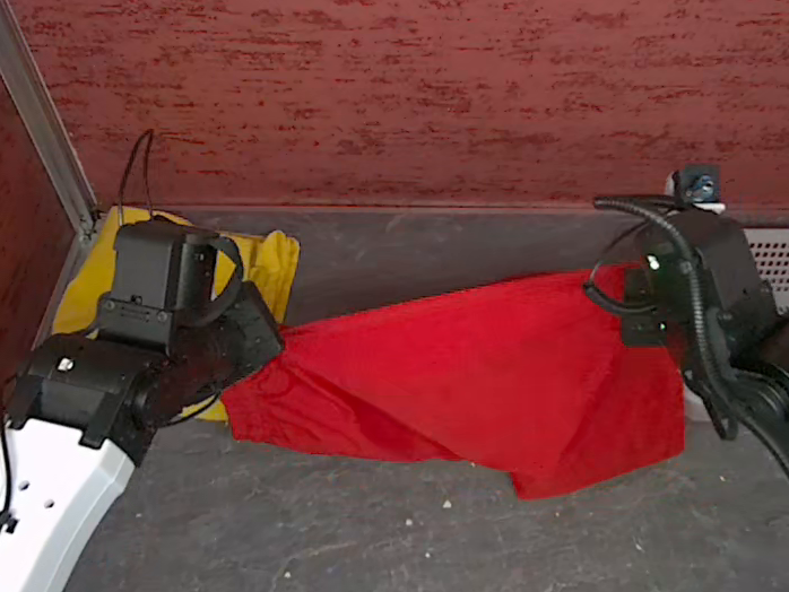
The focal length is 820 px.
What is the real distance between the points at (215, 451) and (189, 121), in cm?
47.0
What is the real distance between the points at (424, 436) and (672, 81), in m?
0.606
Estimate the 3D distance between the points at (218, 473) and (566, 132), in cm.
65.2
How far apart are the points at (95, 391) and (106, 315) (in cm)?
7.6
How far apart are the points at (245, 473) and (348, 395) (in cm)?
23.5
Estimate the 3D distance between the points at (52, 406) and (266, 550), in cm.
48.5
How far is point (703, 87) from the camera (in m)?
1.105
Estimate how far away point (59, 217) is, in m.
1.225
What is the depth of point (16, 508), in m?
0.440
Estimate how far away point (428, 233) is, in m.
1.229
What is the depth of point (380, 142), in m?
1.174
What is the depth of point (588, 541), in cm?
92.1
